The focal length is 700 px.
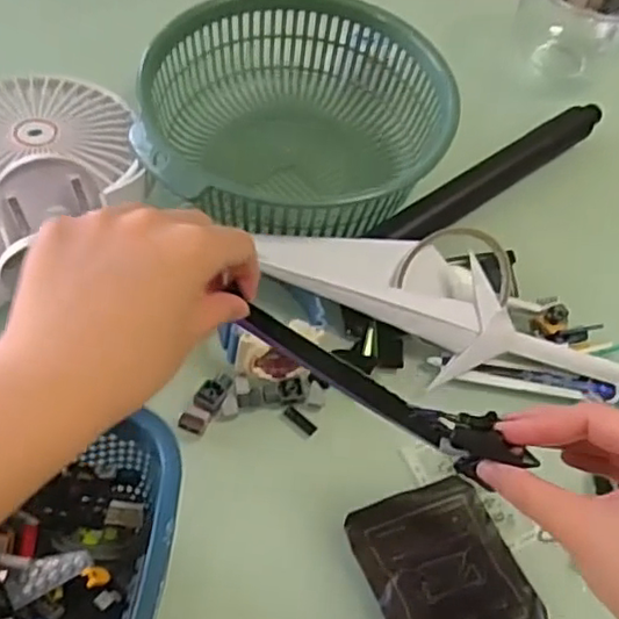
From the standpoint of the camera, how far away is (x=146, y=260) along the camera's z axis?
26.1cm

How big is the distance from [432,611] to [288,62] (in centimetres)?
44.6

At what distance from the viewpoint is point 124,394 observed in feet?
0.823

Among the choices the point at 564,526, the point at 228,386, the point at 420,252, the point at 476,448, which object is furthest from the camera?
the point at 420,252

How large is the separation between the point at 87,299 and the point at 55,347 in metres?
0.021

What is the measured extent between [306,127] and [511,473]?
1.278ft

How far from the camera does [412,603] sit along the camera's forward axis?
384 millimetres

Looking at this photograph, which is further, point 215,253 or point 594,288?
point 594,288

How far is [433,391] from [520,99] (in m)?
0.372

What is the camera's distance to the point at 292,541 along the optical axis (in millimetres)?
448

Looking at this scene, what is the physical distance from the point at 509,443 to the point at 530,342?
0.175 meters

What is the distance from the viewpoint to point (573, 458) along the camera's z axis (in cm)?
35.2

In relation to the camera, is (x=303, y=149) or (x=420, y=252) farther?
(x=303, y=149)

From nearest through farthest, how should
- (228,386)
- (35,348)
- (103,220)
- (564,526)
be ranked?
(35,348) < (103,220) < (564,526) < (228,386)

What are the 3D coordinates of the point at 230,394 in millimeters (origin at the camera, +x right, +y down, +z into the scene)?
(-51, 54, 448)

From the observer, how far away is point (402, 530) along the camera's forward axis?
412 mm

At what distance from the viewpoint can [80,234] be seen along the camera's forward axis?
265 mm

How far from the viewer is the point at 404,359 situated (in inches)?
19.40

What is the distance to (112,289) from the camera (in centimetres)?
25.4

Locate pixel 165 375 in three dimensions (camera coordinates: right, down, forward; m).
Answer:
(-0.055, 0.025, 0.266)

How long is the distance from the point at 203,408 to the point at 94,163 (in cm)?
18.2

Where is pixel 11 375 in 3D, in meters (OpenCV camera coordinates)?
(-0.102, 0.022, 0.235)

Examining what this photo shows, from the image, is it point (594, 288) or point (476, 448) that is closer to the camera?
point (476, 448)
